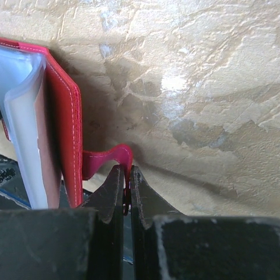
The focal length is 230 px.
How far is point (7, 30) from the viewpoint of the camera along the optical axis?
164mm

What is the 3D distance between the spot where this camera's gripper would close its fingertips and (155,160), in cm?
2.0

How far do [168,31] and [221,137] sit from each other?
6.0cm

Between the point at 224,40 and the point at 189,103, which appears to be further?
the point at 189,103

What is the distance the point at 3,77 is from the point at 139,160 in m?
0.119

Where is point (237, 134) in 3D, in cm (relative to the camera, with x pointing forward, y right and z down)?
(11.8, 4.9, -0.3)

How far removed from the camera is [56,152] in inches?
5.77

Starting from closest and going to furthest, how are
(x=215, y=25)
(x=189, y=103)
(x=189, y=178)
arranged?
(x=215, y=25) → (x=189, y=103) → (x=189, y=178)

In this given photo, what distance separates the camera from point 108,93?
0.146 metres

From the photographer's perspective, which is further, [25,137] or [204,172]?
[204,172]

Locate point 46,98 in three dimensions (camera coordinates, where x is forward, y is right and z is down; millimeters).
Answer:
(128, -53, -24)

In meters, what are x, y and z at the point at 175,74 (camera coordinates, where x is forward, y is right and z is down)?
(0.120, 0.018, -0.034)

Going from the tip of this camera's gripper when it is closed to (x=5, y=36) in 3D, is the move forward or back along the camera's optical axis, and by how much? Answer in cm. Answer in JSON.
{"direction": "forward", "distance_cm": 2.0}

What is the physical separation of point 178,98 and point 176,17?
1.55 inches

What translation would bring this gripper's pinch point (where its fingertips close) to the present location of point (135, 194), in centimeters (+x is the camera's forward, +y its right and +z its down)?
(-5.4, 0.6, 0.2)

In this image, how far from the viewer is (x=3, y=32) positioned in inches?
6.63

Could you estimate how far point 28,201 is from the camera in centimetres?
27.8

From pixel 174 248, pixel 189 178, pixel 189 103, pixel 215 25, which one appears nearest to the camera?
pixel 174 248

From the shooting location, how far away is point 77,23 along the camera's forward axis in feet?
0.439

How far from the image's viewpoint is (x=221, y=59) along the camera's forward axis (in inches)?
4.18

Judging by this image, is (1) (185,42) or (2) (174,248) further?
(1) (185,42)

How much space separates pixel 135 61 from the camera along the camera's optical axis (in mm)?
127

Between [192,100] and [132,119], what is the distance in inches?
1.65

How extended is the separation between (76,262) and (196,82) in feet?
0.342

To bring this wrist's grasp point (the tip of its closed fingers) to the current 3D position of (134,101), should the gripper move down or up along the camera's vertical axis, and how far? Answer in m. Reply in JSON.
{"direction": "up", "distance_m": 0.043}

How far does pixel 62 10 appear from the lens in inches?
5.31
